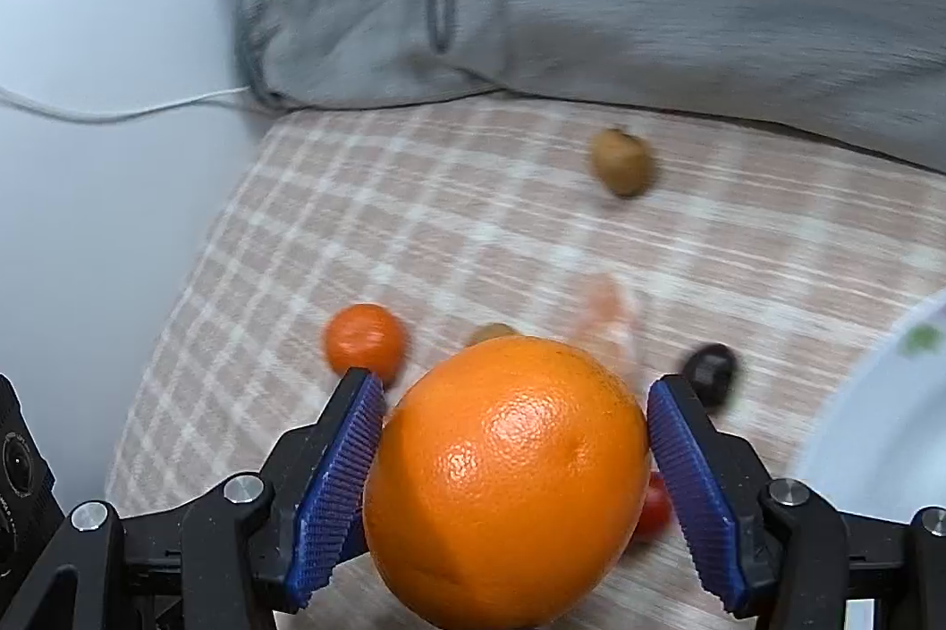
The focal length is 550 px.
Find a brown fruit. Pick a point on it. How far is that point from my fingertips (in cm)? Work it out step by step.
Where the fingertips would meet: at (514, 394), depth: about 12.9 cm
Brown fruit: at (622, 160), depth: about 22.8 cm
Ahead = object depth - fingertip depth = 22.8 - 12.9 = 9.9 cm
Right of the fingertips: about 4.7 cm
Down from the fingertips: about -7.1 cm
Total distance = sqrt(ahead^2 + right^2 + down^2) = sqrt(9.9^2 + 4.7^2 + (-7.1)^2) = 13.1 cm
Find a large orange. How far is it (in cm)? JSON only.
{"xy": [508, 474], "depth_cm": 10.0}
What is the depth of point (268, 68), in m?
0.39
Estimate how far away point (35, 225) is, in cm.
30.4
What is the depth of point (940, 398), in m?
0.13
